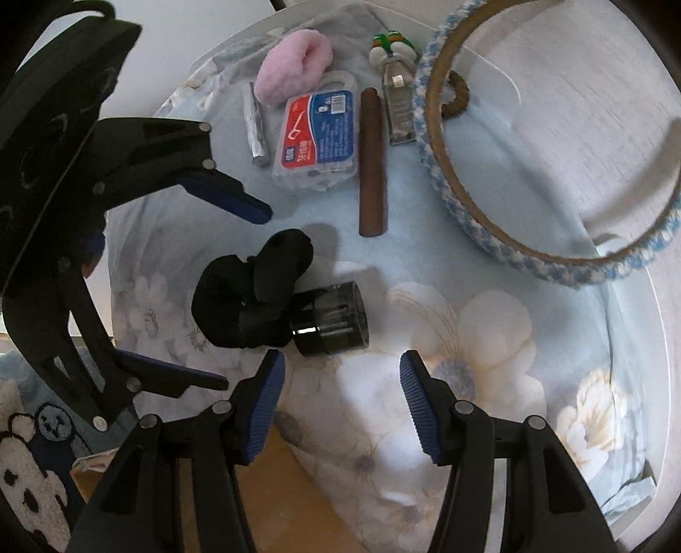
more distant: the surface at 411,226 or the surface at 503,437	surface at 411,226
the surface at 291,147 z distance from camera (cm)	13.4
the surface at 436,245 z-depth (cm)	13.0
